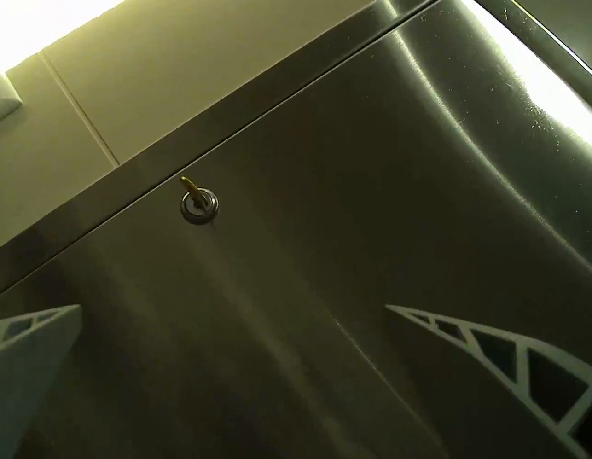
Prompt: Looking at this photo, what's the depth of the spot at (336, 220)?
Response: About 0.262 m.

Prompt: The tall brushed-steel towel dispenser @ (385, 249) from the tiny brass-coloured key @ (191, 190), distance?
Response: About 0.117 m.

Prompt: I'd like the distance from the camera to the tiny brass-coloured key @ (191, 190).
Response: About 0.257 m.

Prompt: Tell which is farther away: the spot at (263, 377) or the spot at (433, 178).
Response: The spot at (433, 178).

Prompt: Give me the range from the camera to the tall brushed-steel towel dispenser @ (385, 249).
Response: About 0.259 m.

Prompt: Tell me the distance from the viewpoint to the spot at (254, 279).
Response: About 0.250 m.

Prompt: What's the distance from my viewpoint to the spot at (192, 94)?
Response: About 0.286 m.

